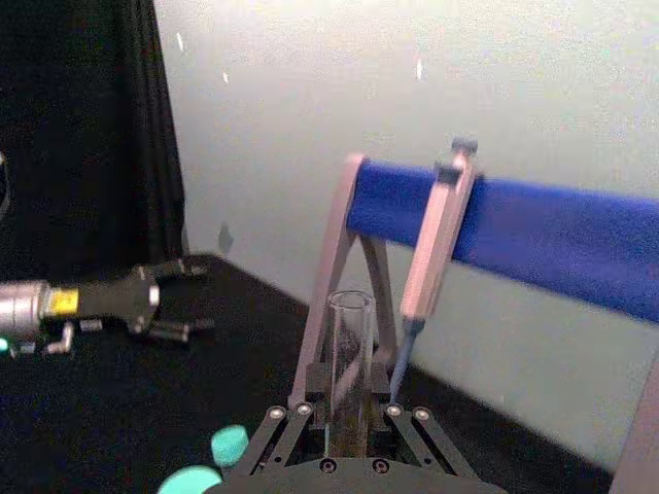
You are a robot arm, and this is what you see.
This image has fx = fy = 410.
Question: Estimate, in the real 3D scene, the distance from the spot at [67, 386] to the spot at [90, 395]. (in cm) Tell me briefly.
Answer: Measured point to point, the spot at [67, 386] and the spot at [90, 395] are 4.0 centimetres apart.

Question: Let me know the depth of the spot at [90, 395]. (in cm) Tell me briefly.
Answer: Measured from the camera, the spot at [90, 395] is 46.4 centimetres away.

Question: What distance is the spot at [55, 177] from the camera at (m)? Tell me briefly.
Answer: The spot at [55, 177] is at a depth of 0.860 metres.

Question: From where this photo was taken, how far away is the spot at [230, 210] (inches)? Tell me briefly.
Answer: The distance between the lens and the spot at [230, 210] is 33.4 inches.

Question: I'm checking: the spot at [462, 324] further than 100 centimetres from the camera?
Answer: no

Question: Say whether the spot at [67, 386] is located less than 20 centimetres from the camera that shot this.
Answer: no

